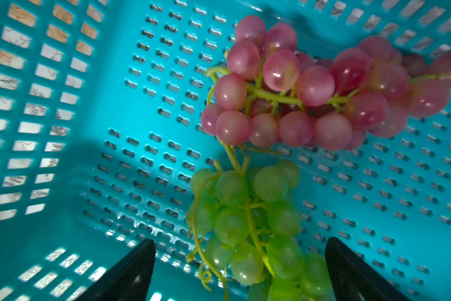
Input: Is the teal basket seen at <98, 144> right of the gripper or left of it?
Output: Left.
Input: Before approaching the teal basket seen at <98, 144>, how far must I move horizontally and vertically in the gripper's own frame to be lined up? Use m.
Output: Left: 0.108 meters and up: 0.029 meters.
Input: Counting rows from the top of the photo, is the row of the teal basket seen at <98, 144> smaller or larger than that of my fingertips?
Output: Smaller.
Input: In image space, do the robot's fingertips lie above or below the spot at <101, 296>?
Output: Above.
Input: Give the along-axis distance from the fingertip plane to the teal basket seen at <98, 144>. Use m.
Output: 0.059 meters.
